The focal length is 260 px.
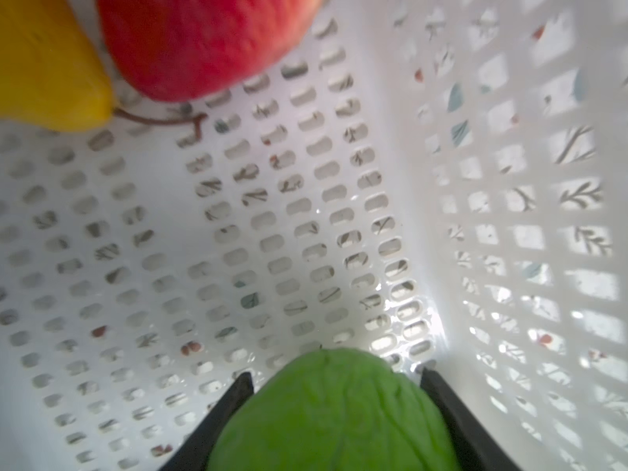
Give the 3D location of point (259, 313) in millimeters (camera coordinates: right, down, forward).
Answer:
(-24, 32, 120)

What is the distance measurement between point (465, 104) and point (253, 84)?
0.079m

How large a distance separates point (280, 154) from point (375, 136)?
0.040 m

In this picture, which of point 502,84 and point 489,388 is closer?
point 502,84

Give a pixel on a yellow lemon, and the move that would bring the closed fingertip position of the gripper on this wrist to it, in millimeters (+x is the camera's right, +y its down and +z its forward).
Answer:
(29,69), offset (-87, -95, -12)

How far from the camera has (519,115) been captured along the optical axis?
60 millimetres

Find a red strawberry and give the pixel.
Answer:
(205, 44)

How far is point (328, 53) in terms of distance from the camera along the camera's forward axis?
105 millimetres

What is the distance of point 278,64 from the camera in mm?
106

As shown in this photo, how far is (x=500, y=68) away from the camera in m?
0.060

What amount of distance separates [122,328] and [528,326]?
15.8 cm

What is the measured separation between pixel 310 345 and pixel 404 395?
2.41 inches

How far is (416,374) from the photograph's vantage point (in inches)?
4.91

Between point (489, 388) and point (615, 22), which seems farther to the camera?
point (489, 388)

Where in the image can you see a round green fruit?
(335, 412)

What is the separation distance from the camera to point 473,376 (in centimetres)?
11.9

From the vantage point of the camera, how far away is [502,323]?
0.093m

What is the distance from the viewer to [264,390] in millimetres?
75

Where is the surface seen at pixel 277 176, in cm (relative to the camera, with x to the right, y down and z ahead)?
(-1.5, -2.3, 11.3)

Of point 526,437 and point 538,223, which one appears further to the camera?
point 526,437
